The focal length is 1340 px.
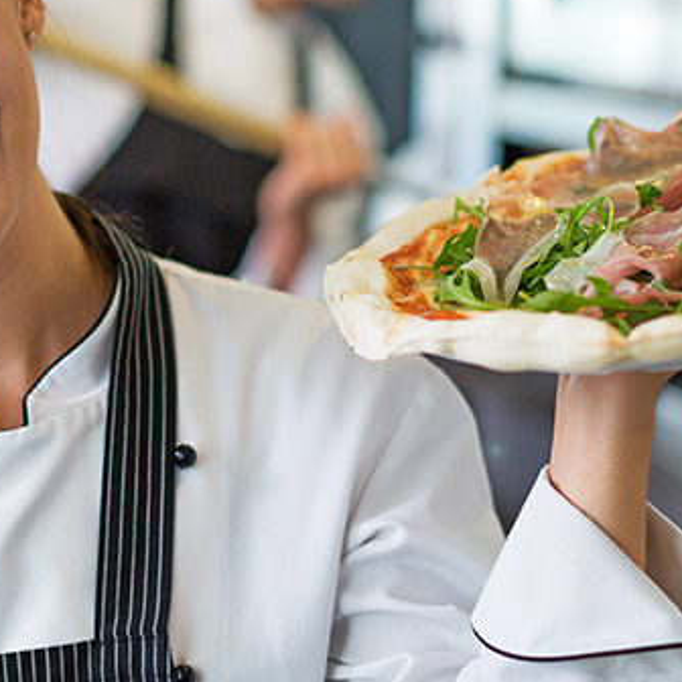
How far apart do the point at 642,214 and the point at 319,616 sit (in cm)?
41

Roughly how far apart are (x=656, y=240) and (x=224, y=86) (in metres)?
1.75

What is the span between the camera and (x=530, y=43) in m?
2.73

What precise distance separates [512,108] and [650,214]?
1.83 metres

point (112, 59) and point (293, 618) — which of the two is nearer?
point (293, 618)

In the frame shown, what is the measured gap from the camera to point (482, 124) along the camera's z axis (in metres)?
2.75

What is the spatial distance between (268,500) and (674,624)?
13.4 inches

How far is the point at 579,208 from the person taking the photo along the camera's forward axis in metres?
0.95

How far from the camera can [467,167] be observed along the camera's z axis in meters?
2.75

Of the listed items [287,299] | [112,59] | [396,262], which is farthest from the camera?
[112,59]

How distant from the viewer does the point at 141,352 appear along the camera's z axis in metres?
1.16

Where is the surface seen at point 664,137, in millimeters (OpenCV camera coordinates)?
(257, -162, 1078)

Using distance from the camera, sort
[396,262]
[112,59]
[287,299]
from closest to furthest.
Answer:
[396,262]
[287,299]
[112,59]

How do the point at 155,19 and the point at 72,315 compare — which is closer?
the point at 72,315

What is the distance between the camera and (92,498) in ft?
3.66

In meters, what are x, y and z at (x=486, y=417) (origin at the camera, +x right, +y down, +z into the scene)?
(0.28, 0.14, 2.58)

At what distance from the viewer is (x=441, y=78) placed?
2748mm

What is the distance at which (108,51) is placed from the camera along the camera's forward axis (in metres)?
2.45

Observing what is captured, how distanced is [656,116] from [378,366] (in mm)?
1495

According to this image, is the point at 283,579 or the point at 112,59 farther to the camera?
the point at 112,59

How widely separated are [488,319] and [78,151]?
1.73 m

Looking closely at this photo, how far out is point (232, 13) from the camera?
2531mm

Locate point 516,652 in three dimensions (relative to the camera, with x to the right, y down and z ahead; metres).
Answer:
(0.12, 0.21, 0.94)
